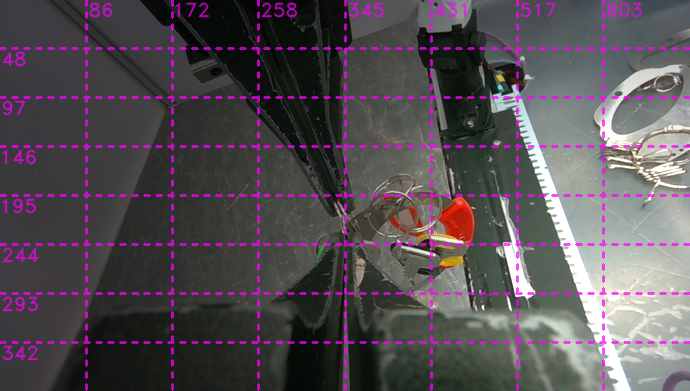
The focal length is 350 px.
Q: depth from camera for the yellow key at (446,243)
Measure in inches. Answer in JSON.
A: {"result_in": 7.1}
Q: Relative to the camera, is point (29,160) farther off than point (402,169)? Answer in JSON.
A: {"result": true}
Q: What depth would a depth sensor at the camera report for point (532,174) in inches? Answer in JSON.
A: {"result_in": 18.8}
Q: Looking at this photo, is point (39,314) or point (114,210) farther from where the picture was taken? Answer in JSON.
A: {"result": "point (114,210)"}
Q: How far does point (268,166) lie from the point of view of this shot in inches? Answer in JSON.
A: {"result_in": 27.1}
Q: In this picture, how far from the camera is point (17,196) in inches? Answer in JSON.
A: {"result_in": 24.9}
